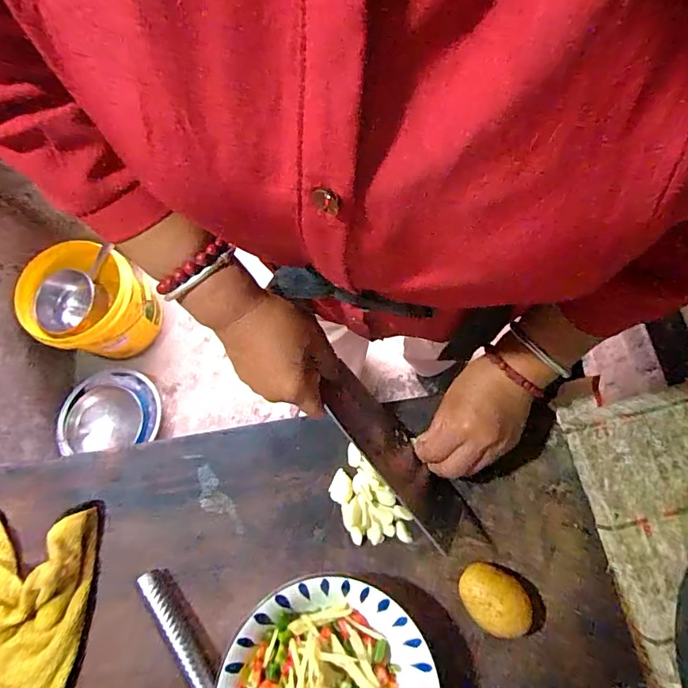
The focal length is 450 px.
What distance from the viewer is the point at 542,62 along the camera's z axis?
0.400ft

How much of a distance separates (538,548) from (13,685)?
48.8 centimetres

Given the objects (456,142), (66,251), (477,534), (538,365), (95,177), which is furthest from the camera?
(66,251)

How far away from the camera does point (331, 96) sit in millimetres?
144

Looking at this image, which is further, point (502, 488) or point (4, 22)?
point (502, 488)

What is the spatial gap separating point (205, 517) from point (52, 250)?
40.85 inches

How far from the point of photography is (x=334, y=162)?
6.37 inches

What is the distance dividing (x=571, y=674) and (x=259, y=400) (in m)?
0.974

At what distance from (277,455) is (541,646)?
11.82 inches

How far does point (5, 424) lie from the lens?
42.43 inches

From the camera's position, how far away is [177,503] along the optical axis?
48.6 cm

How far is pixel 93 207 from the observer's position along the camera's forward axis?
306 millimetres

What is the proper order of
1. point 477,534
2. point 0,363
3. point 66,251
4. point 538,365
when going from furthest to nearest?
point 66,251 → point 0,363 → point 477,534 → point 538,365

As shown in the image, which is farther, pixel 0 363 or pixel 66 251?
pixel 66 251

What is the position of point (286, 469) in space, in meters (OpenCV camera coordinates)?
(-0.058, 0.127, 0.491)

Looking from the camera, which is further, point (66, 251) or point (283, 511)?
point (66, 251)

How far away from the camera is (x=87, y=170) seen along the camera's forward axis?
0.293 m

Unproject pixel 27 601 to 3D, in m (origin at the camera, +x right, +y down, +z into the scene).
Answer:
(-0.283, 0.228, 0.448)

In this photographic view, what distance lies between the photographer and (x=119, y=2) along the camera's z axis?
14.2cm

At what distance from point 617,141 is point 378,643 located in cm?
43.6

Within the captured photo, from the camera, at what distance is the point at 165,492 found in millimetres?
491

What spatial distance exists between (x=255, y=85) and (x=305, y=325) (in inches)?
9.46

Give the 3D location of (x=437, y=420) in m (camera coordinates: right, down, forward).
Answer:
(0.090, 0.070, 0.436)
